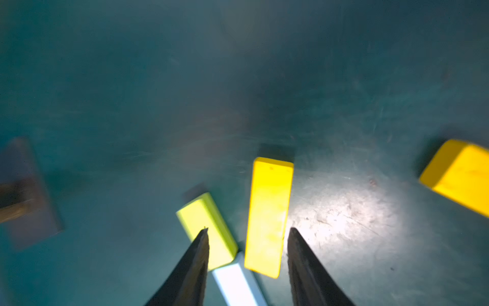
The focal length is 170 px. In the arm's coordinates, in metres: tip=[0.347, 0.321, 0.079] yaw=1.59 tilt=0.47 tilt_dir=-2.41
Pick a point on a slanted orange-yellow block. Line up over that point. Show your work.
Slanted orange-yellow block: pixel (269, 212)
Where the gripper would land: (262, 209)
Offset right in the picture ~ 0.005 m
Offset up in the picture ~ -0.002 m
Picture right, in the arm's axes = (cos(yaw), sin(yaw)) = (cos(1.59), sin(1.59)) = (-0.019, 1.000)
Picture up, in the arm's axes = (-sin(yaw), cos(yaw)) = (-1.000, -0.019)
Move = offset right * picture right + offset up * picture up = 0.005 * (-0.019, 1.000) + (-0.002) * (-1.000, -0.019) = (0.002, 0.005) m
New position = tip + move = (0.347, 0.321) + (0.002, 0.005) = (0.349, 0.326) m
Length of the move = sqrt(0.002**2 + 0.005**2) = 0.005 m
Lined up already (within 0.02 m)? 0.005 < 0.02, so yes
